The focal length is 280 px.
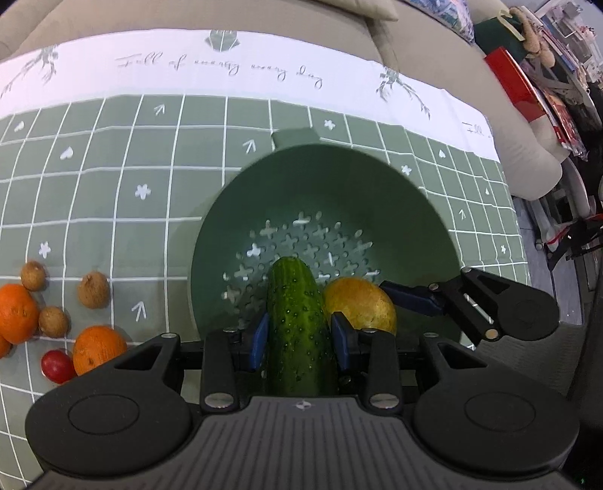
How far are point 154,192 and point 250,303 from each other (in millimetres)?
125

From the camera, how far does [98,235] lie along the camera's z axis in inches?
7.32

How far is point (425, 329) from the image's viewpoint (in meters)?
0.203

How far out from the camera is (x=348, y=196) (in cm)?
23.0

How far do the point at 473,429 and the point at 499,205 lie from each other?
46.7 centimetres

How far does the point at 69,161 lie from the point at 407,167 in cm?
37.8

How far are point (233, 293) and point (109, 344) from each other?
104mm

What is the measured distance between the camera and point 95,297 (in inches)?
6.30

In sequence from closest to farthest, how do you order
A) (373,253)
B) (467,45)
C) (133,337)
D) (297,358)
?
1. (297,358)
2. (133,337)
3. (373,253)
4. (467,45)

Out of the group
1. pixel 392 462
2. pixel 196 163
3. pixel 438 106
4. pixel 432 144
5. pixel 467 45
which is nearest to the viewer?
pixel 392 462

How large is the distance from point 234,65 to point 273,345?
32.0cm

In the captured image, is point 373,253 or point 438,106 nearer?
point 373,253

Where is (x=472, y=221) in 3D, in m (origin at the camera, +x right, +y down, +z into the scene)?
(0.240, -0.043, 0.345)

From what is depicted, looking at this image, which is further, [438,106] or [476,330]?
[438,106]

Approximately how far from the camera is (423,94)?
0.403 meters

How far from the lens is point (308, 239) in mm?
250

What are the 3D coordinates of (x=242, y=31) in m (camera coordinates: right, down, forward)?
(-0.088, -0.321, 0.308)

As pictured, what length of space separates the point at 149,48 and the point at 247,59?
5.31 inches

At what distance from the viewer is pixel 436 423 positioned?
4.9 cm

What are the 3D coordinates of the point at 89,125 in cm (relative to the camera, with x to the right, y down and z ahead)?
(-21.8, -12.9, 20.2)

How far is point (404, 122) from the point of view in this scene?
35.3 cm

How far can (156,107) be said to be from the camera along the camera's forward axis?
23.3cm

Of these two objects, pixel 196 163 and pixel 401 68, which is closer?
pixel 196 163
